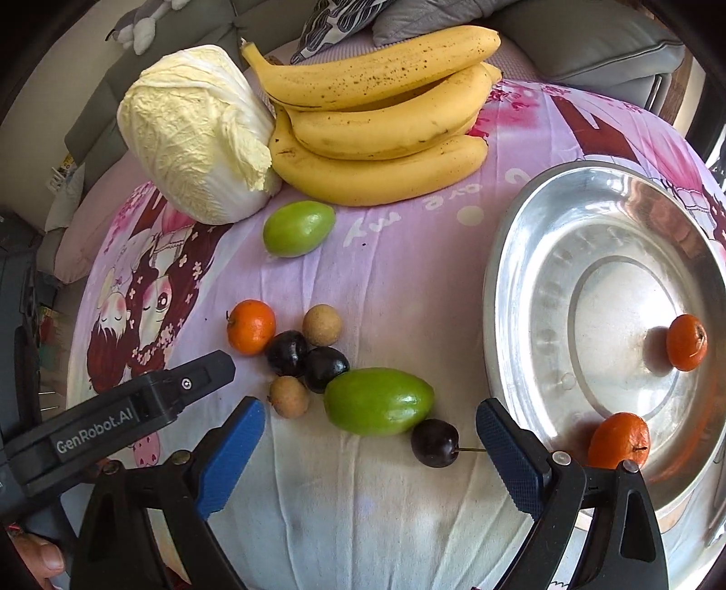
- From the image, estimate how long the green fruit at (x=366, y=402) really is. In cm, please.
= 5.6
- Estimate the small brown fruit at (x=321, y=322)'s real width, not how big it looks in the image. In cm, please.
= 2.4
